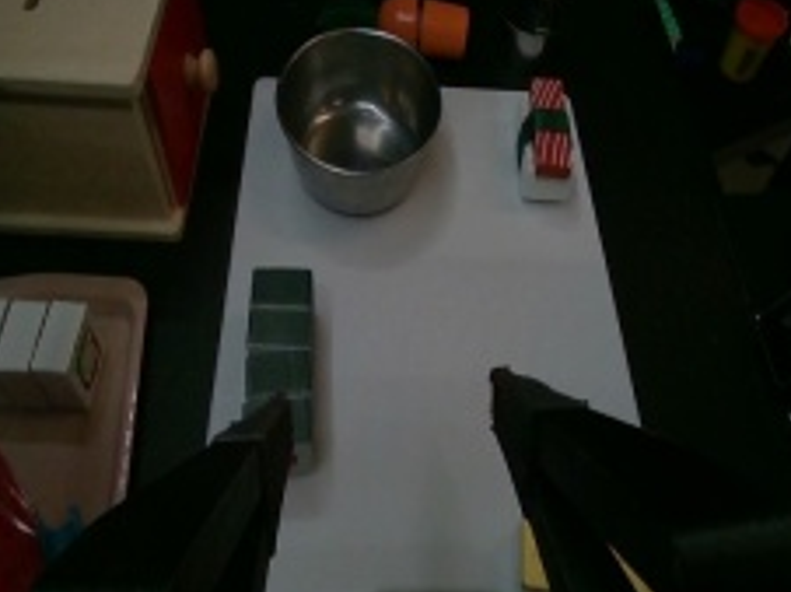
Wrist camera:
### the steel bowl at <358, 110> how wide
11.7 centimetres

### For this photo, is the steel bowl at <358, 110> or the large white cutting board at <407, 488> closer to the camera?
the large white cutting board

